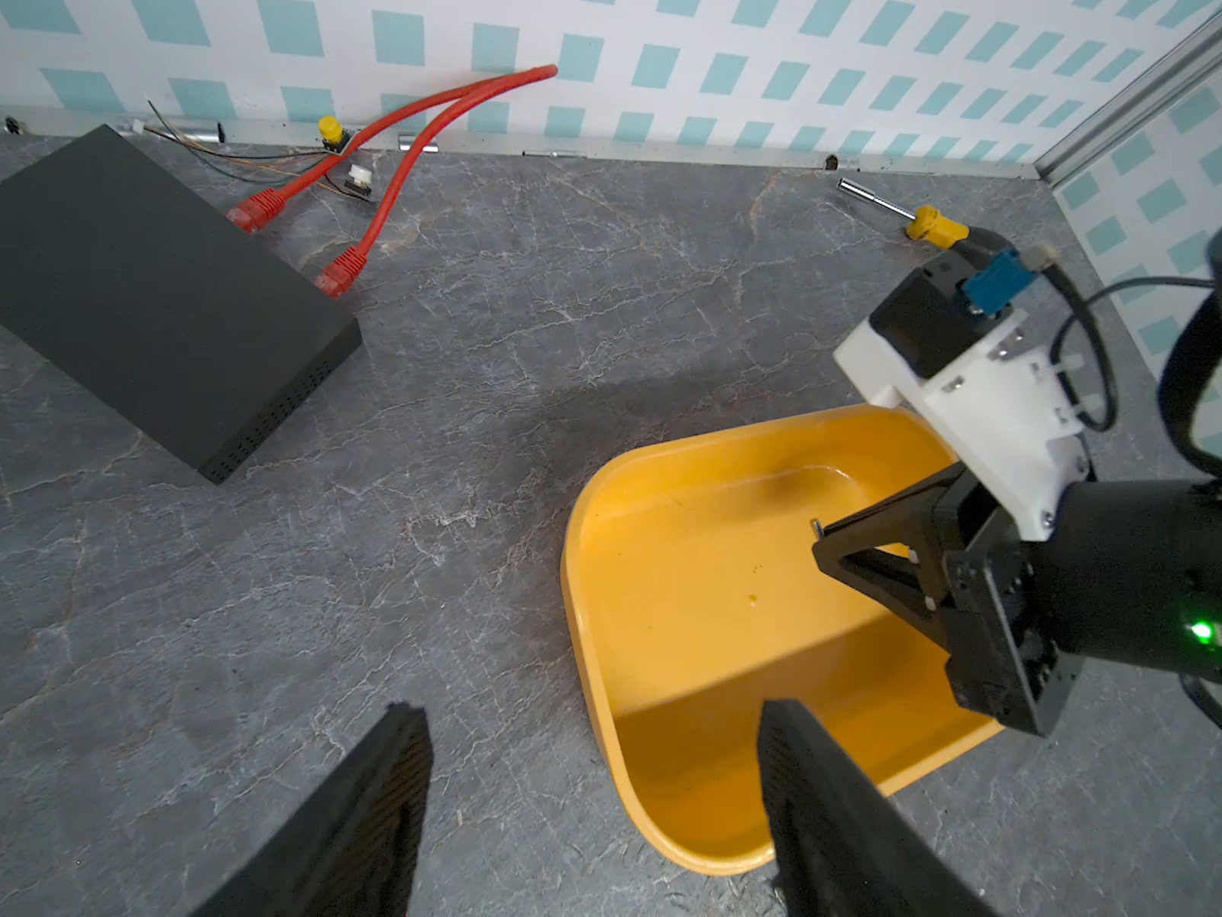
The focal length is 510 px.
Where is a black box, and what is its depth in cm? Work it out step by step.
Pixel: (98, 259)
Edge pixels: (67, 373), (200, 198)
Apparent size = √((200 − 67)² + (373 − 198)²) = 220 px
Actual size ≈ 10.0 cm
Distance = focal length × actual size / apparent size = 510 × 10.0 / 220 = 23.2 cm
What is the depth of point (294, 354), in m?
0.251
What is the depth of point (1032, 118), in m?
0.543
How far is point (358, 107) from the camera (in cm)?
35.0
